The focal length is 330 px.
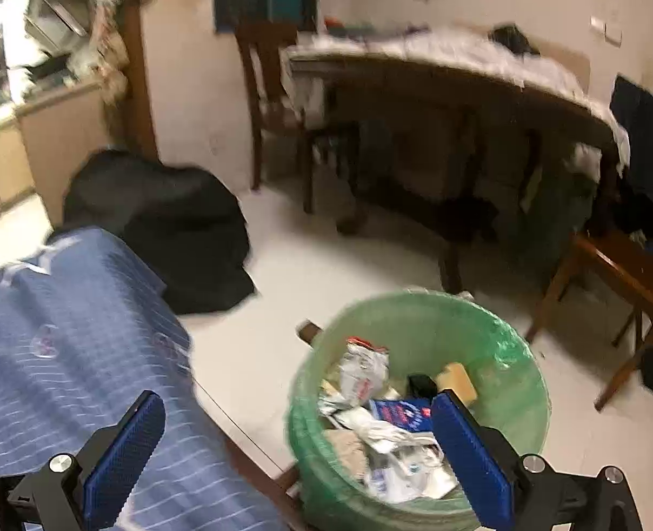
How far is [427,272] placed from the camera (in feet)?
3.865

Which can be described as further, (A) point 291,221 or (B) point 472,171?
(A) point 291,221

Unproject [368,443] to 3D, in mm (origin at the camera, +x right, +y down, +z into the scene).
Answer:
(40, 156, 263)

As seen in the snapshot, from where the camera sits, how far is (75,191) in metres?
1.008

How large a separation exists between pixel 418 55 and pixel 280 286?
2.654ft

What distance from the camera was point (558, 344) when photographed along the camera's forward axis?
2.964 feet

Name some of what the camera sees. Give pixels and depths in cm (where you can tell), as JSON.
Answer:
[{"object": "blue star-patterned cloth", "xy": [28, 362], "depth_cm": 19.6}, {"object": "green liner", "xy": [509, 345], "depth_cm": 29.7}, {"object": "black bag", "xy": [170, 221], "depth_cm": 100.5}, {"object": "cluttered wooden table", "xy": [461, 86], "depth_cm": 53.7}, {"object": "wooden stool", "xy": [624, 275]}]

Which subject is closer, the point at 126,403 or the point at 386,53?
the point at 126,403

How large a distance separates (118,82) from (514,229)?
1851 mm

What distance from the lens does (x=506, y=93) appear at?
1.565ft

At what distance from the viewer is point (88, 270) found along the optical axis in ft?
0.993

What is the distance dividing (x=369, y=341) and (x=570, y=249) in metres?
0.719

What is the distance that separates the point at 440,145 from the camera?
0.760m

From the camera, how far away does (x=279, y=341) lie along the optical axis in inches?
35.62

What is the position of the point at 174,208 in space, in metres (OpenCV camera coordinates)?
(-0.504, -0.201, 1.020)

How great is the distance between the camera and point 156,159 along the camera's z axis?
1.248 metres

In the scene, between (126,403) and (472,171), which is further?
(472,171)

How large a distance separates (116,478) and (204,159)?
5.171 feet
